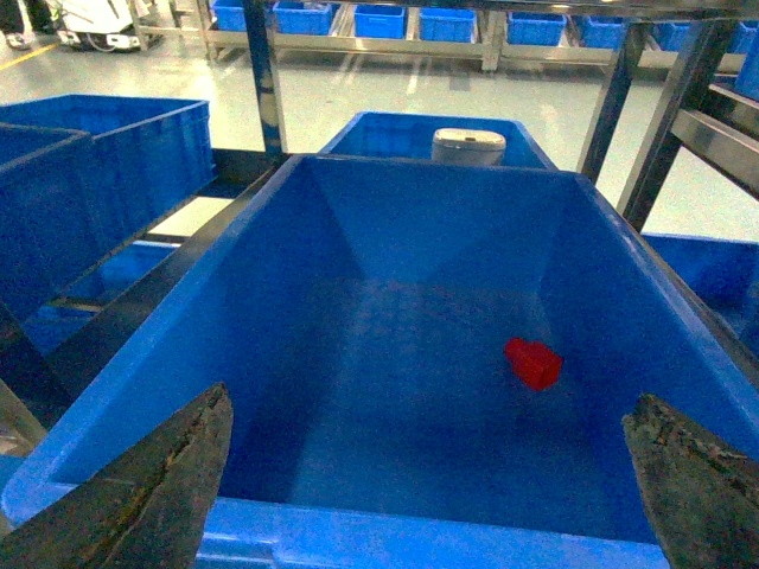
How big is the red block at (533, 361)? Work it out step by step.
Real span ≈ 6.4 cm
Endpoints: (510, 339), (554, 382)
Span in pixels = √((554 − 510)² + (382 − 339)²) = 62 px
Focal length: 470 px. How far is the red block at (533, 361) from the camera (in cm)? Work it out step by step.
Depth = focal length × real span / span in pixels = 470 × 6.4 / 62 = 48.5 cm
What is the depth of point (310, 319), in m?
0.589
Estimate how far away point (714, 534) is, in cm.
7.7
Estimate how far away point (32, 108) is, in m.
0.927
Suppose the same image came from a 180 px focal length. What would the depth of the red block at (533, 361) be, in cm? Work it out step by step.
Depth = focal length × real span / span in pixels = 180 × 6.4 / 62 = 18.6 cm
